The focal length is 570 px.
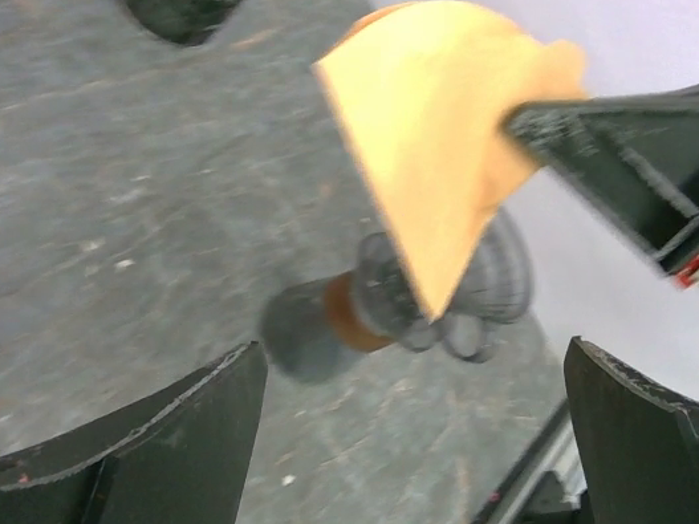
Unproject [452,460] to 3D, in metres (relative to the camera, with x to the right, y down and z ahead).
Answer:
(0.106, 0.204, 0.572)

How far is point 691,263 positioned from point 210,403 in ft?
0.593

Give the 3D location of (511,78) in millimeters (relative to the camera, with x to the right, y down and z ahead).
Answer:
(61, -68, 210)

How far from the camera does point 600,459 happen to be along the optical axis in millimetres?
112

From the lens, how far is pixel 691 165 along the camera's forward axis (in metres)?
0.207

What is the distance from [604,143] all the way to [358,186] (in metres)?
0.443

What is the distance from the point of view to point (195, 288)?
46.7 cm

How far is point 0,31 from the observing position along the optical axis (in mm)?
452

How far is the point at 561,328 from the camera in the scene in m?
0.821

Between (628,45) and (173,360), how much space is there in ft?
2.042

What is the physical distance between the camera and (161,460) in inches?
3.58

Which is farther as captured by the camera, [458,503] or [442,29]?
[458,503]

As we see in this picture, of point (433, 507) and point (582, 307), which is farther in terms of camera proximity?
point (582, 307)

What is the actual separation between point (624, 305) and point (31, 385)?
69.1cm

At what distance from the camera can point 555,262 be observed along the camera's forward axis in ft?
2.631

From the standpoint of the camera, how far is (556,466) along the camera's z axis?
0.666 meters

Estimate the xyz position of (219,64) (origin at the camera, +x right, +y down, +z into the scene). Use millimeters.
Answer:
(-123, -191, 581)

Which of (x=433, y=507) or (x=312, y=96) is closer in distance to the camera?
(x=433, y=507)

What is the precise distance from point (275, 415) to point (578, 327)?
20.58 inches

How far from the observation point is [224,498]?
11.8 cm

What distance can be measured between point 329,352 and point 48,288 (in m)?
0.226

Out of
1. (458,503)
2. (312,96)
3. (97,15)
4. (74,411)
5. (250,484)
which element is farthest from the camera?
(312,96)

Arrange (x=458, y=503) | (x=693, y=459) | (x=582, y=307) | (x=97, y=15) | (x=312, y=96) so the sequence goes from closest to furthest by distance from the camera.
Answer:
(x=693, y=459) < (x=97, y=15) < (x=458, y=503) < (x=312, y=96) < (x=582, y=307)
